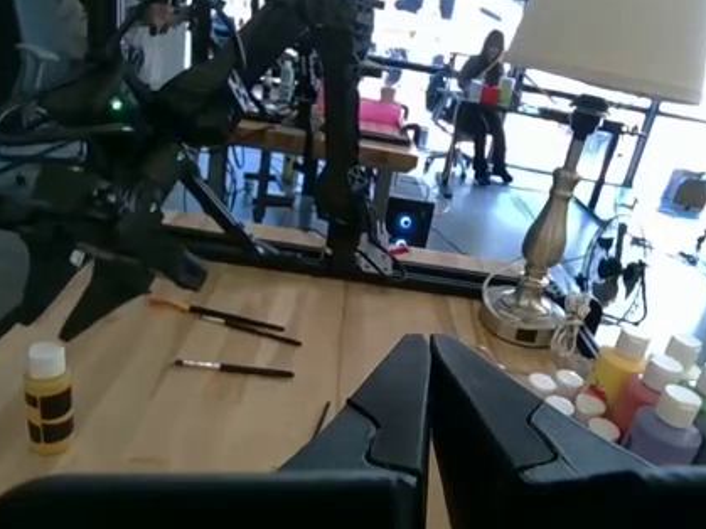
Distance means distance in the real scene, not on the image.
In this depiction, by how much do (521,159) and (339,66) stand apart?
13.978 ft

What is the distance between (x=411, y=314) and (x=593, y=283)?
2.19 m

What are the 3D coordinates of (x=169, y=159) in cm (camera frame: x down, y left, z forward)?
(-9.7, 16.9, 51.9)

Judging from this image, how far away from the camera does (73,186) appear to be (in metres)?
0.44

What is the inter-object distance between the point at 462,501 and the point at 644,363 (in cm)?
47.8

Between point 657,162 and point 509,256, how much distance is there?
2194 mm

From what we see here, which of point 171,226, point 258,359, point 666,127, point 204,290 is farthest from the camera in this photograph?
point 666,127

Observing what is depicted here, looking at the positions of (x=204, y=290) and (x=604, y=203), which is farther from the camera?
(x=604, y=203)

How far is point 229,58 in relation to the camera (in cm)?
55.0

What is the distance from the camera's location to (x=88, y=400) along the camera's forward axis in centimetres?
54.6

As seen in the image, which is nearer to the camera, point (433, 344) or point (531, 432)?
point (531, 432)

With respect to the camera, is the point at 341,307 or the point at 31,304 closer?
the point at 31,304

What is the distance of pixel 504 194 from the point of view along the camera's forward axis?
180.55 inches

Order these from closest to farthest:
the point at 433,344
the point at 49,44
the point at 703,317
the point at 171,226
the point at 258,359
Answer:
the point at 433,344
the point at 258,359
the point at 171,226
the point at 49,44
the point at 703,317

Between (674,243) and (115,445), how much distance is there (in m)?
4.45

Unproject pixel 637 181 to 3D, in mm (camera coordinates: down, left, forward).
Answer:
(-712, -2435, 4528)

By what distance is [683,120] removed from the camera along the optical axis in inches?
167.14

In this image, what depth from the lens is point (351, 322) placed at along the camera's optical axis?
75.9 centimetres

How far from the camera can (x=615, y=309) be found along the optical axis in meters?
2.83

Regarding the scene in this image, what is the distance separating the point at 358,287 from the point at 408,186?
180.7cm

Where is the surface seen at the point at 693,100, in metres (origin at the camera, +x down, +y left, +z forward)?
(-0.186, -0.385, 0.595)

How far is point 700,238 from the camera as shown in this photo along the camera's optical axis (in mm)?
4043

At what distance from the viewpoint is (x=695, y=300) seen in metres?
3.28
